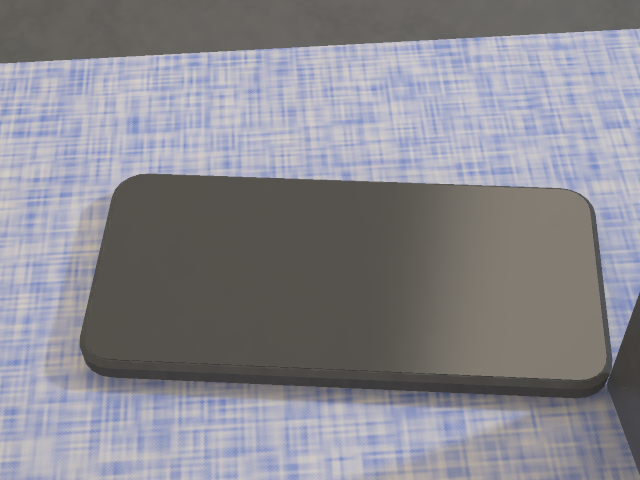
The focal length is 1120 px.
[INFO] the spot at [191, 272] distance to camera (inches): 13
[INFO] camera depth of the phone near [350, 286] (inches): 13
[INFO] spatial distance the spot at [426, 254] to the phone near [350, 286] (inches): 1
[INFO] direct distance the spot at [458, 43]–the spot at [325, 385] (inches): 6
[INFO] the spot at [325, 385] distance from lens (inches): 13
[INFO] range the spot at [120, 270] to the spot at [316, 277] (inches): 2
